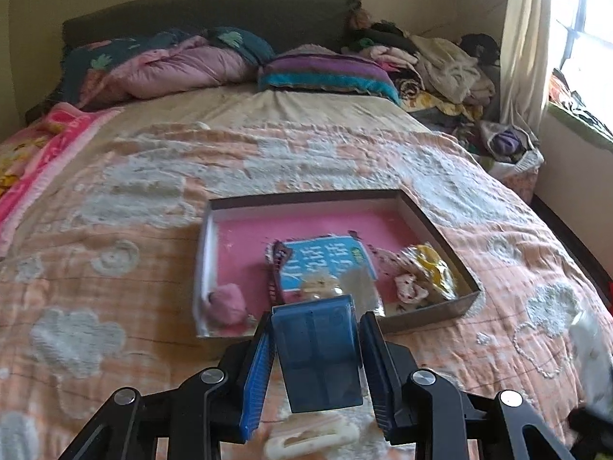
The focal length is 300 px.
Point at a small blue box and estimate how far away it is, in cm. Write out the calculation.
Pixel: (315, 335)
Edge pixels: (279, 361), (359, 349)
Apparent span = √((359 − 279)² + (361 − 349)²) = 81 px
Real span ≈ 2.9 cm
Distance = focal length × real span ÷ apparent span = 300 × 2.9 ÷ 81 = 10.7 cm
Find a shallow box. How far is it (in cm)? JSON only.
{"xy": [238, 233], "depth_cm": 39.7}
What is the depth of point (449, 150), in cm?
74.3
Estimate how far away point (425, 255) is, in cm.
33.7
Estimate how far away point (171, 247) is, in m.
0.361
